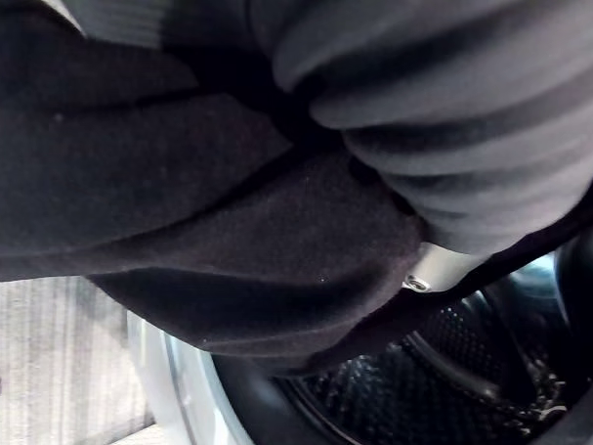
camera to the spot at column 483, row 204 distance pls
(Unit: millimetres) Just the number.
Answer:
67
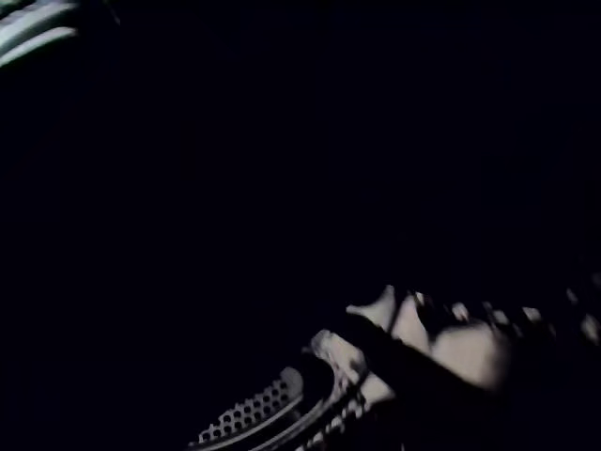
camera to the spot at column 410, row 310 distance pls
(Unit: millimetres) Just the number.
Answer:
299
